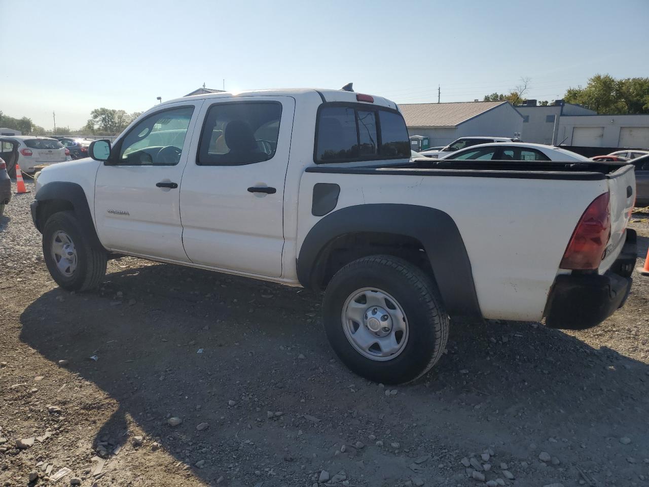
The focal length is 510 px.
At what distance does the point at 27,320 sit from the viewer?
4.78 m

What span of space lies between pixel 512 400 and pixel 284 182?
2203 mm

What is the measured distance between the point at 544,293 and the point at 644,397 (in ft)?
4.07

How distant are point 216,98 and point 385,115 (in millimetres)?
1548

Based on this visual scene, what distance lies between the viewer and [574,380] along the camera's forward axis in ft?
12.0

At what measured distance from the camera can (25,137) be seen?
18.8 m

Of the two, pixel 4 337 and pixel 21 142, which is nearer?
pixel 4 337

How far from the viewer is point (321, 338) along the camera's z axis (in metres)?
4.33

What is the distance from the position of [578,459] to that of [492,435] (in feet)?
1.52

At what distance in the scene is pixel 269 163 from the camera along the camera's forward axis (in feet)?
12.8

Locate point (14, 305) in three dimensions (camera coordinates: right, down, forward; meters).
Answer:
(-3.13, 0.63, 5.15)

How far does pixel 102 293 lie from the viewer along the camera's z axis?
5457 mm

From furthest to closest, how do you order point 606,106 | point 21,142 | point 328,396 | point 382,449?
point 606,106, point 21,142, point 328,396, point 382,449

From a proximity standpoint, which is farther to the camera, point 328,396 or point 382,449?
point 328,396

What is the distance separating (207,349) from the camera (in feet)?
13.6

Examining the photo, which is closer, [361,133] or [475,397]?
[475,397]

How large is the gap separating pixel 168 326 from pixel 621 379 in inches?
145

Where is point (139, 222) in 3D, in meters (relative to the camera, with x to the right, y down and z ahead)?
(-1.73, -0.19, 4.79)

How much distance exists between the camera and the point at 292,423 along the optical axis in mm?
3162

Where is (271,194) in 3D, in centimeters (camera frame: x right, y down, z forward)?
(-40, -37, 386)

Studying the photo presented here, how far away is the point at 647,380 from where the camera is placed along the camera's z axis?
12.0 ft

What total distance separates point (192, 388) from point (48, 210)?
126 inches

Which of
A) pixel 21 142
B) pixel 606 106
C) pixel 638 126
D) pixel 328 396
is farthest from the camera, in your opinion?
pixel 606 106
